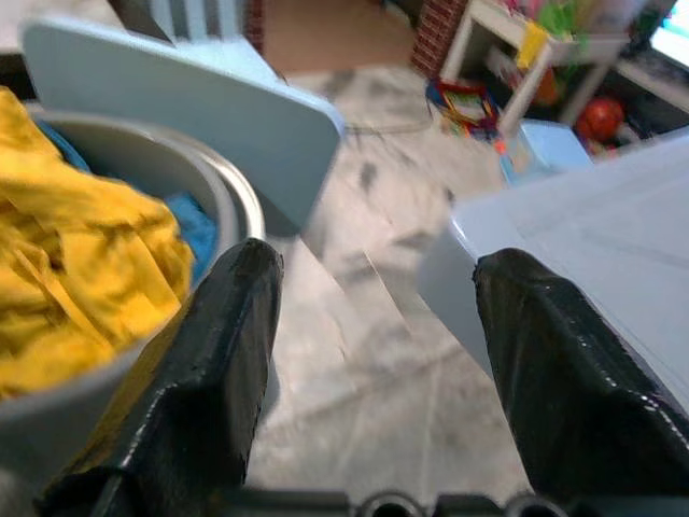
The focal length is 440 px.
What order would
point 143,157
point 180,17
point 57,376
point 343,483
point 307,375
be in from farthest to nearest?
point 180,17 → point 307,375 → point 343,483 → point 143,157 → point 57,376

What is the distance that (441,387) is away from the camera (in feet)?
3.259

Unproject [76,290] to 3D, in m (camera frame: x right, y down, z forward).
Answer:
(-0.200, 0.025, 0.327)

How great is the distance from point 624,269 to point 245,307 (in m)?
0.196

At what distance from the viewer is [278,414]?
2.923 ft

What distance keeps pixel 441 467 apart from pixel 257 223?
0.709 m

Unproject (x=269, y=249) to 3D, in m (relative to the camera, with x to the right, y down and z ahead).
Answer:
(-0.016, -0.002, 0.094)

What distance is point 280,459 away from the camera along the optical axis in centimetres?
83.8

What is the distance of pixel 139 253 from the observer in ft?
1.130

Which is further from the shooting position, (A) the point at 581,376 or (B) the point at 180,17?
(B) the point at 180,17

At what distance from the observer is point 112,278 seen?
1.099 ft

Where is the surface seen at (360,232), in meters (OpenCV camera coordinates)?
(0.046, -0.070, 1.255)

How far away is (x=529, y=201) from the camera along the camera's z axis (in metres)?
0.215

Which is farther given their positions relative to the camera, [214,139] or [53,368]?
[214,139]

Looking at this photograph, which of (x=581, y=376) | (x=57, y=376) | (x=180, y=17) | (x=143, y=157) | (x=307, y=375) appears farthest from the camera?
(x=180, y=17)

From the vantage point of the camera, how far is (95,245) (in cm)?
33.9

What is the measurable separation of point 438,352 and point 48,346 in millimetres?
872

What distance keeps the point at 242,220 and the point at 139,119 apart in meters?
0.216

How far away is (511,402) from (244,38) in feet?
4.722

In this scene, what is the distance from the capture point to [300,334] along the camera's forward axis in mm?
1014

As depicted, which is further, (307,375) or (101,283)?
(307,375)

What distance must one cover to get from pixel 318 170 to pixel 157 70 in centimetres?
20.3

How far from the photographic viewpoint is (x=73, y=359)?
311 millimetres
